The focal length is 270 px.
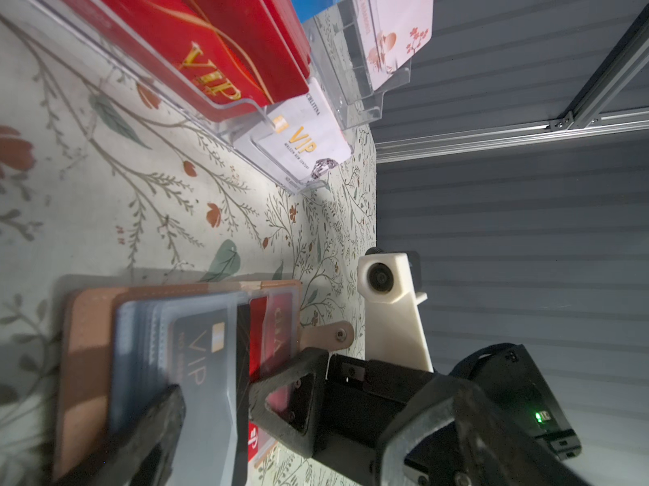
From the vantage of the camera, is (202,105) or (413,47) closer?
(202,105)

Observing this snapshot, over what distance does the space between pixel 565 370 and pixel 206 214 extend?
29.79 inches

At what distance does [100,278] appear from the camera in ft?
0.293

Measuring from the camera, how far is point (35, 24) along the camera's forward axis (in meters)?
0.075

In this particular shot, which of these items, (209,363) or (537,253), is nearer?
(209,363)

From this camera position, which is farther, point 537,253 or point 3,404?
point 537,253

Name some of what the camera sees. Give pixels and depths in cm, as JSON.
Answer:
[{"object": "dark VIP card", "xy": [202, 353], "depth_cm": 11.3}]

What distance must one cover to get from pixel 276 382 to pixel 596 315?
2.369ft

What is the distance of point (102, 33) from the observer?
8.8 cm

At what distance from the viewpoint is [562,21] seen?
0.432 meters

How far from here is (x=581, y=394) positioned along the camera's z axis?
1.848 feet

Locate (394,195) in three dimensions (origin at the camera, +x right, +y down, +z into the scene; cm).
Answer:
(19.1, -12.3, 76.2)

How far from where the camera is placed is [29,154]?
7.3 cm

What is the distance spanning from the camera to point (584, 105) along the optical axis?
0.578 m

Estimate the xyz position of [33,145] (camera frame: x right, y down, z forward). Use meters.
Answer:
(-0.081, -0.025, 0.073)

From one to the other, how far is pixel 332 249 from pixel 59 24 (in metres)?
0.283

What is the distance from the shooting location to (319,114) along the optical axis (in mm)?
162

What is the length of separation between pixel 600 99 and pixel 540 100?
9.3 centimetres
